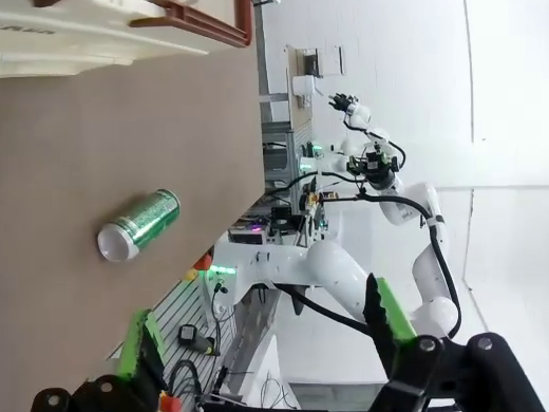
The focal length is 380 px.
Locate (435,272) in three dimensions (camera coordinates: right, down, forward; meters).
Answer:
(0.452, 0.185, 0.993)

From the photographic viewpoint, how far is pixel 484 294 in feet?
11.60

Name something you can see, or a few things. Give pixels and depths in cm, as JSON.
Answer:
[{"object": "basket", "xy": [92, 10], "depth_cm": 14.1}, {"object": "can", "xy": [136, 223], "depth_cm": 43.1}]

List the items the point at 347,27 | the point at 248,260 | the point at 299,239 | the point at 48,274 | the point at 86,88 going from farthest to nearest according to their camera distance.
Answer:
1. the point at 347,27
2. the point at 299,239
3. the point at 248,260
4. the point at 86,88
5. the point at 48,274

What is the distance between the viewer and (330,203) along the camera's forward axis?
10.863ft

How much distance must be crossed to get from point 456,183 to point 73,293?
12.890ft

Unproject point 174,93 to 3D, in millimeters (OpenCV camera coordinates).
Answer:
(-160, -180, 579)

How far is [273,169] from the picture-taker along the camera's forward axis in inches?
108.86

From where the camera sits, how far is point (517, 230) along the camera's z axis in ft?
11.53

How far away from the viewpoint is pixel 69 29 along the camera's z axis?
15.9 centimetres

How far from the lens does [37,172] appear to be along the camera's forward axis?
1.035 feet

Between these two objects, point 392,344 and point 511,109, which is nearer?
point 392,344

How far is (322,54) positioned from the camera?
2845 millimetres

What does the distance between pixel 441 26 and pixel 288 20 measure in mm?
1652

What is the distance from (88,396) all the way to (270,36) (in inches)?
172.76

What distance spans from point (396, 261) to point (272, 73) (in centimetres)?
248.7

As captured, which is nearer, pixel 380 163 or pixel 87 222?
pixel 87 222

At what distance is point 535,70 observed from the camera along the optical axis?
9.854 feet
